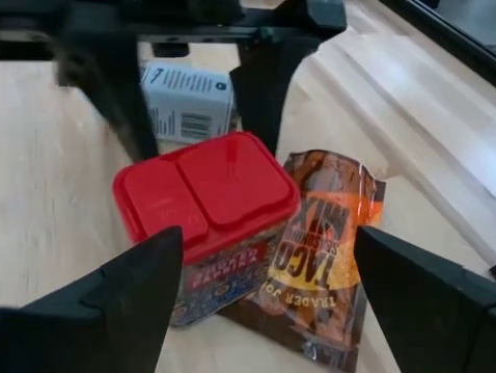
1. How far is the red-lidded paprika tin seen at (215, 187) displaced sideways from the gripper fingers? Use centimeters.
2.0cm left
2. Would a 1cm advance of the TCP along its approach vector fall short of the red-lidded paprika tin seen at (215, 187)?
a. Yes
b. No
a.
